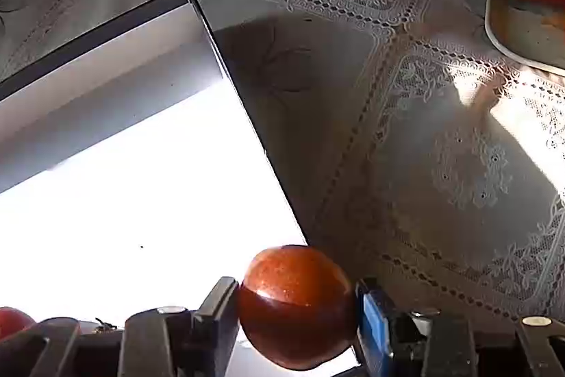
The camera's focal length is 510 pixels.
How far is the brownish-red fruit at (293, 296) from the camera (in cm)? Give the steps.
Physical span: about 3.3 cm
Endpoints: (286, 245), (305, 369)
Span in the image = sqrt((305 - 286)^2 + (369 - 245)^2) = 125 px
Depth = focal length * physical span / span in the image = 510 * 3.3 / 125 = 13.5 cm
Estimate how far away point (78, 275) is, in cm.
23.8
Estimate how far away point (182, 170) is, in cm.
25.5
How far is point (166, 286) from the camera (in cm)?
23.0
